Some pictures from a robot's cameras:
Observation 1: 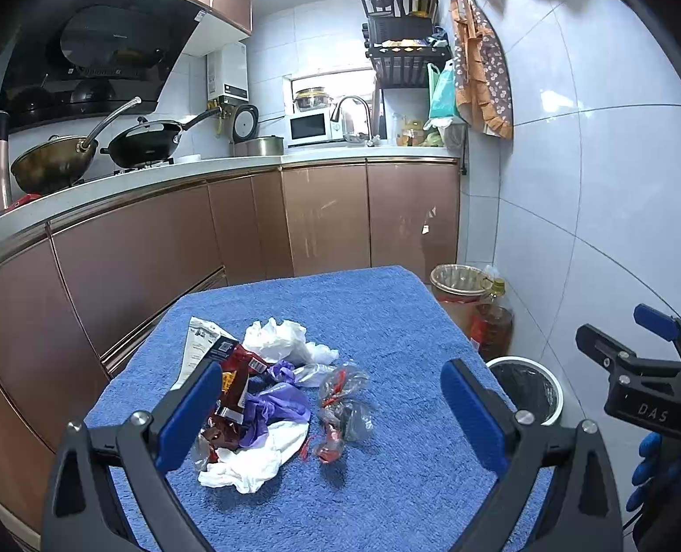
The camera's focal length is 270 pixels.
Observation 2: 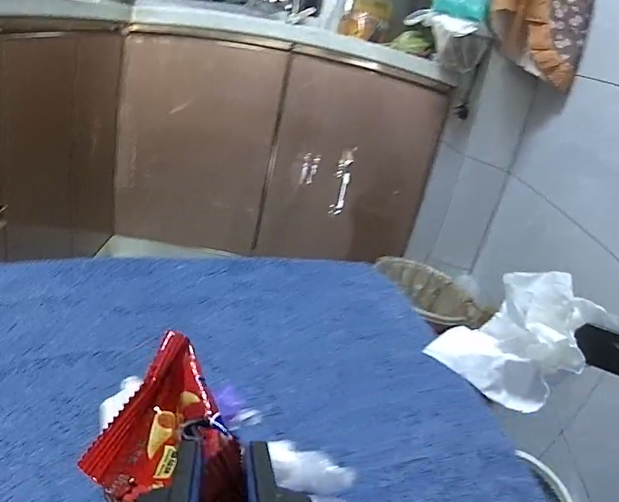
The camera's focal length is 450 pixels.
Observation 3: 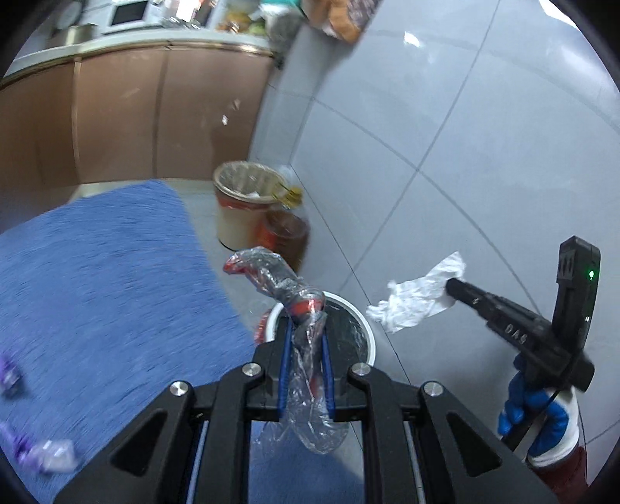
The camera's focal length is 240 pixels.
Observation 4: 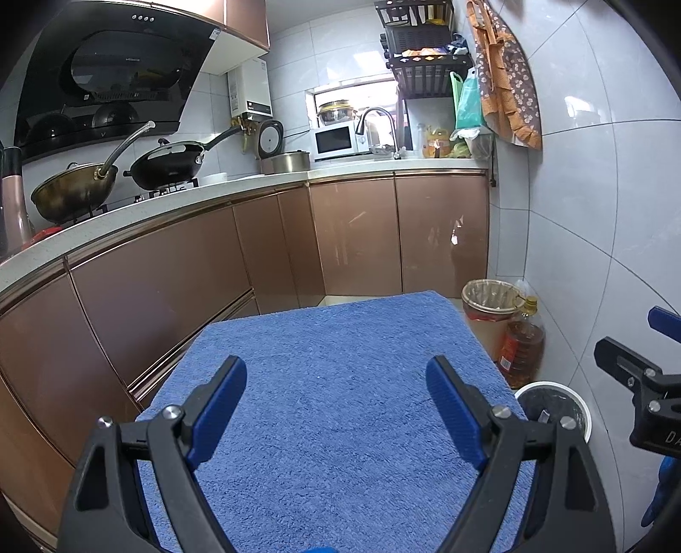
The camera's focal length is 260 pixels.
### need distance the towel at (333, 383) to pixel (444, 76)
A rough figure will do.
58 inches

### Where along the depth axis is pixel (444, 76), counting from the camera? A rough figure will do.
37 inches

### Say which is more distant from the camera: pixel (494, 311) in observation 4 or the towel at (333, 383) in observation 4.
pixel (494, 311) in observation 4

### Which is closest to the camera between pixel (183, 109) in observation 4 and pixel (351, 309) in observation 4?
pixel (351, 309) in observation 4

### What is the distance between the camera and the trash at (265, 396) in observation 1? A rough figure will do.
11 inches

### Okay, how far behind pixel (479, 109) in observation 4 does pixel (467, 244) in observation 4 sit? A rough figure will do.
18 inches

